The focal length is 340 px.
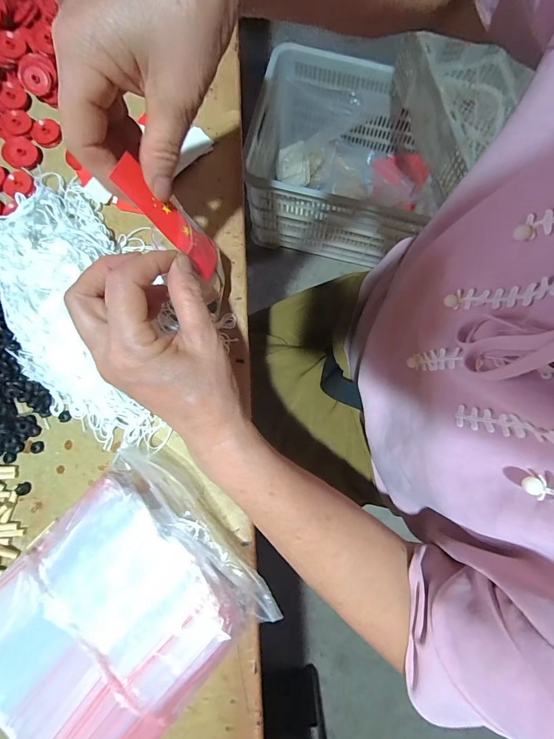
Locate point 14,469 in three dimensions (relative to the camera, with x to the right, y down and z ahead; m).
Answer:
(-0.227, 0.085, 0.309)

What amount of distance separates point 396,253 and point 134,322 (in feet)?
1.280

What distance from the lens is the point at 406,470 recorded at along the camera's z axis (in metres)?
0.305

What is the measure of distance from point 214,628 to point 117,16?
0.363 meters

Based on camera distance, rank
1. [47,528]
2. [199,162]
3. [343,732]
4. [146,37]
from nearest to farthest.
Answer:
[146,37] < [47,528] < [199,162] < [343,732]

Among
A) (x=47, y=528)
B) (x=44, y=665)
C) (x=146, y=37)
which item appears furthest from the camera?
(x=47, y=528)

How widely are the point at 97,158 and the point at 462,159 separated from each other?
74.2 cm

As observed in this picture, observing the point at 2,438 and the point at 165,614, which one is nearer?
the point at 165,614

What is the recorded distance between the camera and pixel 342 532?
252 mm

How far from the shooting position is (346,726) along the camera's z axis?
1.051 metres

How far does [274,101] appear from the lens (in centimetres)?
95.2

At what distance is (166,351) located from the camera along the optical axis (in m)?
0.204

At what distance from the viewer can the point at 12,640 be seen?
0.267 m

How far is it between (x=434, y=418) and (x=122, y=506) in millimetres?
258

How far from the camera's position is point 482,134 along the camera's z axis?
0.814 meters

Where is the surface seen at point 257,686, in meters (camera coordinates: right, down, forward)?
(-0.015, 0.252, 0.288)

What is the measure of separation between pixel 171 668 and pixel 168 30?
38.6 cm

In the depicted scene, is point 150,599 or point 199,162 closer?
point 150,599

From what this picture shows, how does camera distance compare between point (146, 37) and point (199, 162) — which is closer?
point (146, 37)

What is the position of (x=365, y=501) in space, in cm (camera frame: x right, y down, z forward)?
(12.3, 17.7, 47.0)

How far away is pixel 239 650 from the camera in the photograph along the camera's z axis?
286 mm

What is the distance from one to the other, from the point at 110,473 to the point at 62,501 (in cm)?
5.3

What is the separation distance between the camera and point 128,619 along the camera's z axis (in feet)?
0.871
